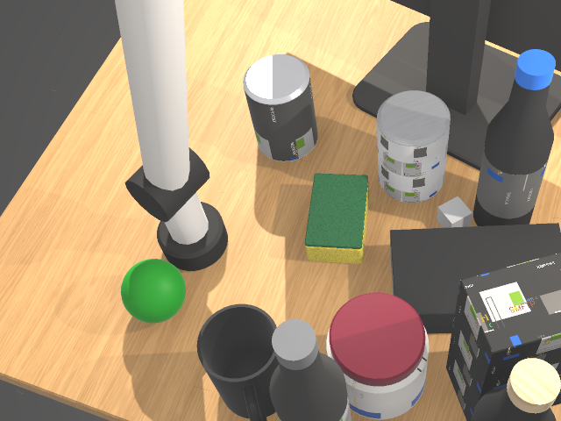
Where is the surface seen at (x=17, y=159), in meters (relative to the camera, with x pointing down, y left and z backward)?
(-0.124, 0.638, -1.743)

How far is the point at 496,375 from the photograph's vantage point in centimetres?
55.3

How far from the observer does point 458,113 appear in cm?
85.3

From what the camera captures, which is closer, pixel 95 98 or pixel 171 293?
pixel 171 293

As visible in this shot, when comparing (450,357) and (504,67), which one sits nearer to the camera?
(450,357)

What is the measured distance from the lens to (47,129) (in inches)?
70.25

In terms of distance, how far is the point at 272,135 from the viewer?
2.680 feet

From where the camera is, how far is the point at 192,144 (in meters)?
0.89

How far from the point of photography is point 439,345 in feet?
2.33

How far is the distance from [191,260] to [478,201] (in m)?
0.31

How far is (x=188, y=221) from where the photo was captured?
2.424 ft

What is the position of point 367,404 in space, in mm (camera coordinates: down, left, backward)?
(173, -78, -641)

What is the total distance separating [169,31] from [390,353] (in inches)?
12.66

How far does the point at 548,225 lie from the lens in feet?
2.34

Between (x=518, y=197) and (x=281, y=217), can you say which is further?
(x=281, y=217)

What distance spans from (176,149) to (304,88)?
0.21 m

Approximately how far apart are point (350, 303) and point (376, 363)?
2.35 inches
